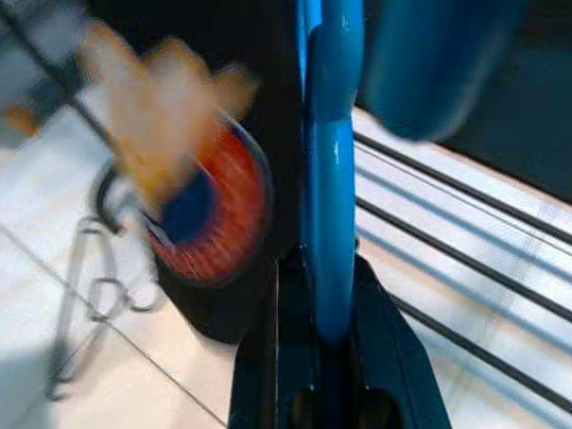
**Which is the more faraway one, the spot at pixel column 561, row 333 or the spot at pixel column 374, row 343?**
The more distant is the spot at pixel column 561, row 333.

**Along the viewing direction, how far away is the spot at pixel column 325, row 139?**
Around 66 millimeters.

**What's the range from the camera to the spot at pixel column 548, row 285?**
It's 651 millimeters away.

